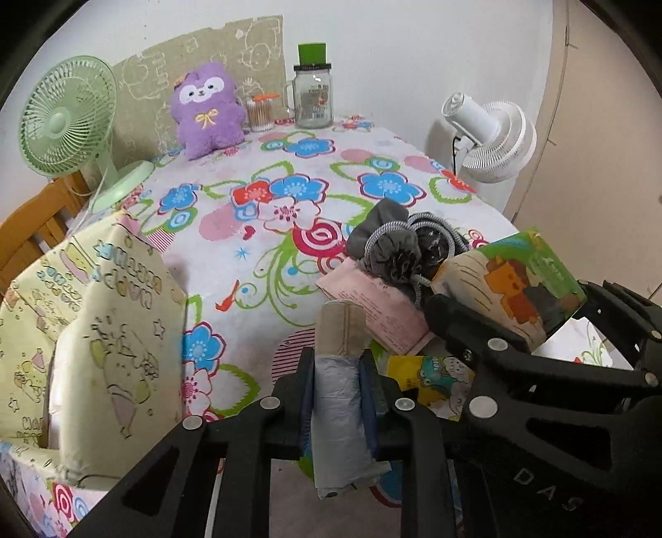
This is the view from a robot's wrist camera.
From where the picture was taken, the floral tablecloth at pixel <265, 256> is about twenty-two centimetres away.
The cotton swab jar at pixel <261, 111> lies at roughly forty-one centimetres from the camera.
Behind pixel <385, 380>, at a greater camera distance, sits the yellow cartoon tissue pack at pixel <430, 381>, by three centimetres.
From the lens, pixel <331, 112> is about forty-two centimetres away.
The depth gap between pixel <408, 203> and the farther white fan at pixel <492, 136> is twenty-three centimetres.
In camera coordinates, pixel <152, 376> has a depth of eleven centimetres.
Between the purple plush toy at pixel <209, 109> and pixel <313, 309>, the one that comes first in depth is pixel <313, 309>.
